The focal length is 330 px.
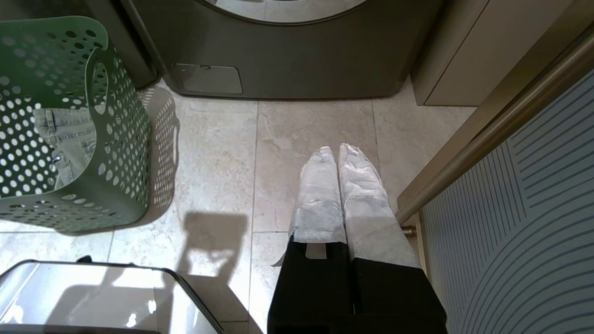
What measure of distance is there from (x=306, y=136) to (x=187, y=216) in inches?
14.72

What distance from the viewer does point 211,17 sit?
68.4 centimetres

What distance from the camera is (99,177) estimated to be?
57.4cm

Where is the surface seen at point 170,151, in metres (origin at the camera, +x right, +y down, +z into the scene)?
(-0.336, -0.040, 0.885)

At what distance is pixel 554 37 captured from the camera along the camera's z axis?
30.6 cm

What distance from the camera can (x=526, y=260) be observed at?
0.38m

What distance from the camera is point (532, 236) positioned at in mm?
370

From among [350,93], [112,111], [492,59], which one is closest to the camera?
[112,111]

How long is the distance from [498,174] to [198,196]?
0.66 meters

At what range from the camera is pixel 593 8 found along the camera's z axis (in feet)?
0.82

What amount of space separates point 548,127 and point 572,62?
128 millimetres

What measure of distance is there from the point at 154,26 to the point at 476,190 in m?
0.71

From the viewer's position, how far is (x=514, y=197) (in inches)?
15.95

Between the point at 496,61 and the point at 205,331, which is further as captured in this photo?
the point at 496,61

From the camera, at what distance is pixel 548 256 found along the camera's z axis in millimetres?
343

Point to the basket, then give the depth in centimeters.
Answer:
(120, 138), 66.0 centimeters

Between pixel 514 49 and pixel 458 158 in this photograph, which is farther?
pixel 514 49

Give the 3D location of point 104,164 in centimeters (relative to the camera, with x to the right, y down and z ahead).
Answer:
(-33.7, -0.4, 58.3)
